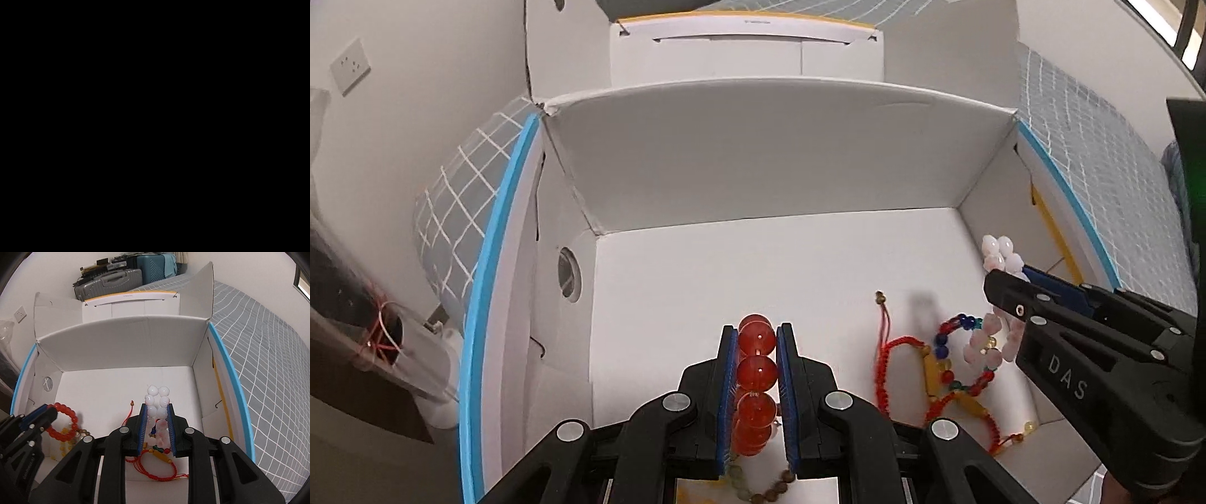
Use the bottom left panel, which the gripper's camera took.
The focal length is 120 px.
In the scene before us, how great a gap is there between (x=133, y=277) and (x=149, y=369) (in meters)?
0.75

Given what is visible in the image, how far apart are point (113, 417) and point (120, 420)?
0.01m

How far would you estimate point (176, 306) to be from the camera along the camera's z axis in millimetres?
340

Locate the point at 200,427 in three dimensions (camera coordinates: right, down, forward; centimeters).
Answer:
(7.5, 8.8, 19.1)

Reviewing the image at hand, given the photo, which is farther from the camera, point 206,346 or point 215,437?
point 206,346

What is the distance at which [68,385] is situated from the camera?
22.5cm

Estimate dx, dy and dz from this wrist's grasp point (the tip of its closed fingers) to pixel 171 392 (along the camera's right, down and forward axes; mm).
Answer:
(25, -11, 95)

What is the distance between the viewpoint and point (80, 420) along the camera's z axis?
189 mm

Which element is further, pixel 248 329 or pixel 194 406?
pixel 248 329

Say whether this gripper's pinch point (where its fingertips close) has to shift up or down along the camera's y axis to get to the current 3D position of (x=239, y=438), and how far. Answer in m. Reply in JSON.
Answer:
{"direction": "down", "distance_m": 0.025}

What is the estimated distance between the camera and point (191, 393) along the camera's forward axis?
0.22 metres

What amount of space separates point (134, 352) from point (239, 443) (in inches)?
8.31

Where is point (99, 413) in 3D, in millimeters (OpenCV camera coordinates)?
(-110, 65, 199)

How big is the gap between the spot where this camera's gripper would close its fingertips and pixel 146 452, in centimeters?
9.6

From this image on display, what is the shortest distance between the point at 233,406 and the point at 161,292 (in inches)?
15.11

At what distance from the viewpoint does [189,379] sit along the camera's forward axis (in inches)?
9.41

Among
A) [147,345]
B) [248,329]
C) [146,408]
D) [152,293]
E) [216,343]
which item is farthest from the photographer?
[248,329]

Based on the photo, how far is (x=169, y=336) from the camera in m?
0.18

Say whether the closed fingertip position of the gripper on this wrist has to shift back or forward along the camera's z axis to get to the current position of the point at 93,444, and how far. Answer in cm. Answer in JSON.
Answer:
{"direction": "back", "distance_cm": 7.2}

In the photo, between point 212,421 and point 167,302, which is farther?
point 167,302

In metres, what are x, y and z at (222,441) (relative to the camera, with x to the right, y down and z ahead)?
(0.042, 0.040, 0.061)

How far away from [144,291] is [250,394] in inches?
17.24

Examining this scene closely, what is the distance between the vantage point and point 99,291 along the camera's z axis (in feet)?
1.61

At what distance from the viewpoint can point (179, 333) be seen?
0.588ft

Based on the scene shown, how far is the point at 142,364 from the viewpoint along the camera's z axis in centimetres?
24.5

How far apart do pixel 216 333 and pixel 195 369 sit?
10.3cm

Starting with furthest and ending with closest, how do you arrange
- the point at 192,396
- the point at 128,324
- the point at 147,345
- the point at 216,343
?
the point at 192,396
the point at 147,345
the point at 128,324
the point at 216,343
